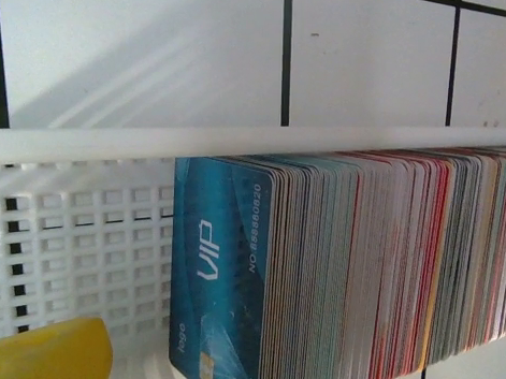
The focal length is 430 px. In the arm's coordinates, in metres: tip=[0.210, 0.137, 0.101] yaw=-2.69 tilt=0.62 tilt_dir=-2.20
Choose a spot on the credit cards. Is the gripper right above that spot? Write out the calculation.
Credit cards: pixel (371, 283)
Where the gripper would land: (239, 273)
Gap right in the picture ≈ 0.043 m
Gap up in the picture ≈ -0.011 m
Picture right, in the arm's axes = (cos(yaw), sin(yaw)) = (cos(-2.69), sin(-2.69)) = (-0.900, -0.436)
Picture up, in the arm's axes = (-sin(yaw), cos(yaw)) = (0.436, -0.900)
Move = gap right · picture right + gap up · picture up = 0.043 · (-0.900, -0.436) + (-0.011) · (0.436, -0.900) = (-0.043, -0.009) m
New position = tip + move = (0.210, 0.137) + (-0.043, -0.009) = (0.167, 0.128) m
Distance to move = √((-0.043)² + (-0.009)²) = 0.044 m
Lined up (within 0.02 m)? 0.044 ≥ 0.02, so no
